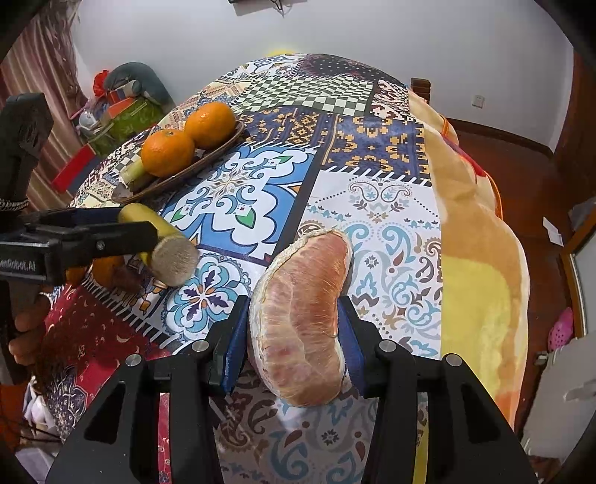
Give a pixel on the pomelo wedge, and its distance along the optical axis in millimetres.
Answer: (301, 317), 101 mm
which is nearer, point (371, 165) or the patterned counter near (387, 208)
Reply in plain English.
Answer: That's the patterned counter near (387, 208).
Does the gap between the lens and point (306, 199) exceed 300 mm?
Answer: no
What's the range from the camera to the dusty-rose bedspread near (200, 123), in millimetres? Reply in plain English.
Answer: I'd need a view that shows the dusty-rose bedspread, and this one doesn't.
